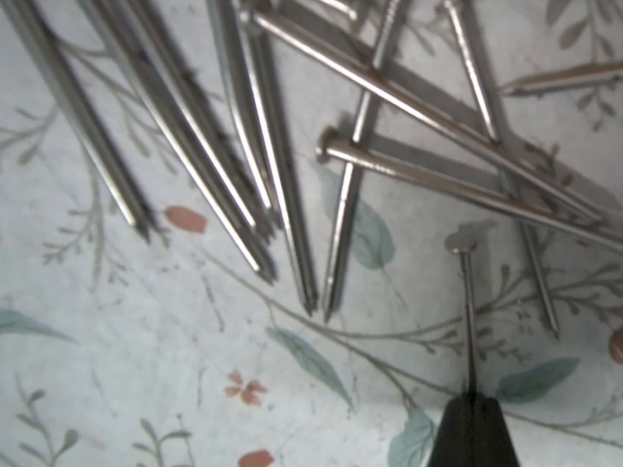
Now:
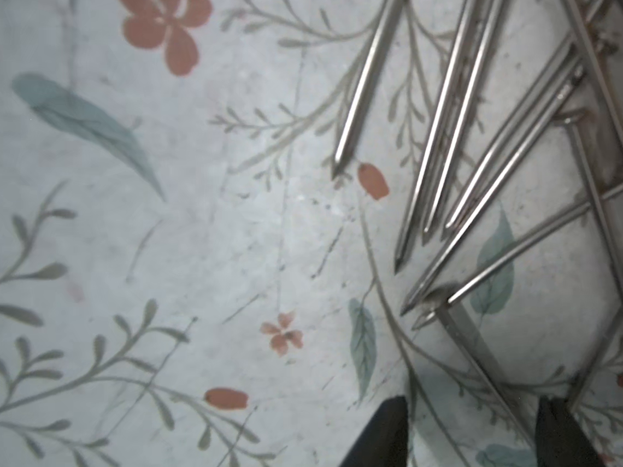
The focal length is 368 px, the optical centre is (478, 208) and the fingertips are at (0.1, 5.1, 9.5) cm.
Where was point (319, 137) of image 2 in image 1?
[116, 214]
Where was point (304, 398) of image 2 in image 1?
[308, 429]
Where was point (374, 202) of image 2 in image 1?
[203, 236]
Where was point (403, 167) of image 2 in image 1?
[196, 188]
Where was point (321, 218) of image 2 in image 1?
[181, 279]
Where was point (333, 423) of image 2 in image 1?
[347, 436]
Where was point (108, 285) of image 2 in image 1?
[107, 426]
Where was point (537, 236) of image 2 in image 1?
[354, 158]
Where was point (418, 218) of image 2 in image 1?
[241, 222]
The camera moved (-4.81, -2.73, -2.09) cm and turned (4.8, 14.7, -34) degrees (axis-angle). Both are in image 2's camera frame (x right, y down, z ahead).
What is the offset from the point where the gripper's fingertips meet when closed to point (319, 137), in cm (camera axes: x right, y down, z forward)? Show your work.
Match in image 1: (116, 214)
Lens distortion: small
Corrected for the turn = (116, 214) rotated by (-4.8, -14.7, 34) degrees = (-40, -54)
Disparity in x = -40 − 319 = -359 px
Pixels from centre = -40 − 478 = -518 px
Depth = (focal length × move right − pixels from centre × move ahead) / disparity = (368 × (-4.81) − (-518) × (-2.09)) / (-359) = (-1770.08 − 1082.62) / (-359) = -2852.7 / (-359) = 7.9 cm
Right of the camera = (x − centre x) × depth / focal length = (319 − 478) × 7.9 / 368 = -3.4 cm
Down from the camera = (y − centre y) × depth / focal length = (137 − 208) × 7.9 / 368 = -1.5 cm
From the fingertips = (right, down, depth) − fingertips = (-3.4, -1.5, 7.9) − (0.1, 5.1, 9.5) = (-3.5, -6.6, -1.6) cm
Between the fingers? no
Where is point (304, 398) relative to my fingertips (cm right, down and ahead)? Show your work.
Match in image 1: (308, 429)
Lens distortion: small
Corrected for the turn = (308, 429) rotated by (-4.8, -14.7, 34) degrees = (23, 323)
Disparity in x = 23 − 304 = -281 px
Pixels from centre = 23 − 478 = -455 px
Depth = (focal length × move right − pixels from centre × move ahead) / disparity = (368 × (-4.81) − (-455) × (-2.09)) / (-281) = (-1770.08 − 950.95) / (-281) = -2721.03 / (-281) = 9.7 cm
Right of the camera ≈ -4.6 cm
Down from the camera ≈ 4.7 cm
From the fingertips = (right, down, depth) − fingertips = (-4.6, 4.7, 9.7) − (0.1, 5.1, 9.5) = (-4.7, -0.4, 0.2) cm
Between the fingers? maybe
